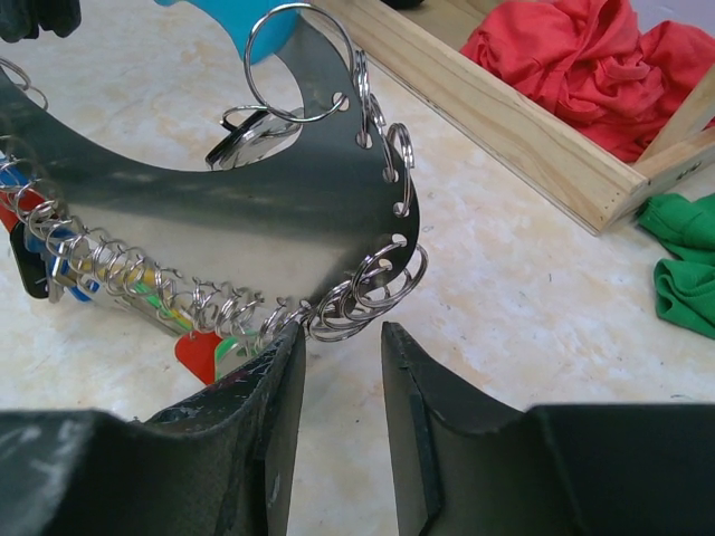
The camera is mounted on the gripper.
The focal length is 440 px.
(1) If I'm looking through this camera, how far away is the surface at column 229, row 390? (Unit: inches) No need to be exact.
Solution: Approx. 3 in
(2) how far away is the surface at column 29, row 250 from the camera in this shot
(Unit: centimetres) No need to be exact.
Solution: Approx. 20 cm
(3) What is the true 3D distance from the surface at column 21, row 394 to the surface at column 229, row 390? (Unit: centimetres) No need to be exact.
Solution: Approx. 17 cm
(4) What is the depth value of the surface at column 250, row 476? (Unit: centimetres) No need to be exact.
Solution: Approx. 7 cm
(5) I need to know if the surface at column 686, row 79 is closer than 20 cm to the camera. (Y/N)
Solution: N
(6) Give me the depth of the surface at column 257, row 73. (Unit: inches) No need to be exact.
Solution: Approx. 16 in
